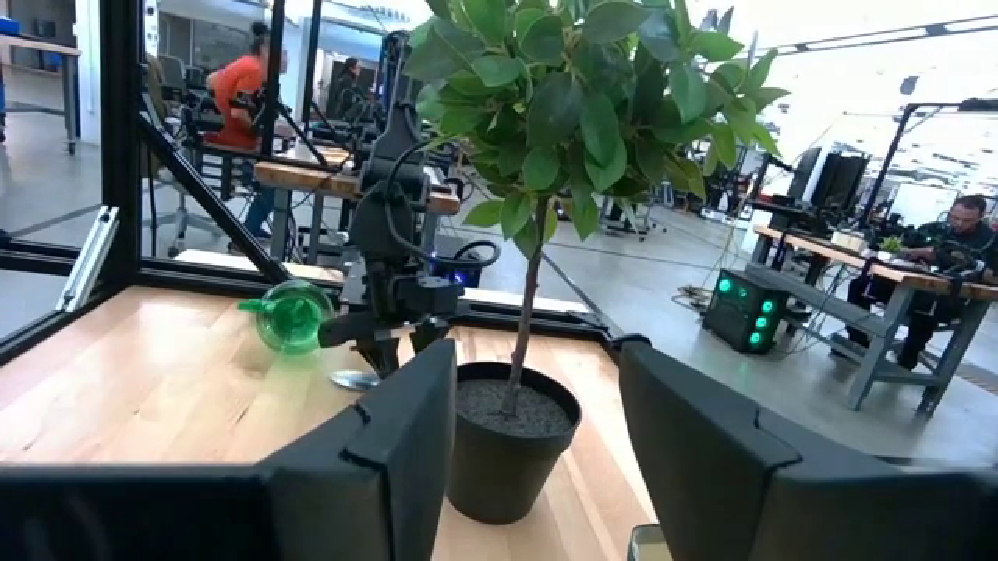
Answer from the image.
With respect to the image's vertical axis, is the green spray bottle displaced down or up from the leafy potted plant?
down
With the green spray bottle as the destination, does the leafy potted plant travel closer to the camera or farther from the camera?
farther
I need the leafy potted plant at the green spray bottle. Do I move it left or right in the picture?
left
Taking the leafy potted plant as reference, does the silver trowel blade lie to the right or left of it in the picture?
left
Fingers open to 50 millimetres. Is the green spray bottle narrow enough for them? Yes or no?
no
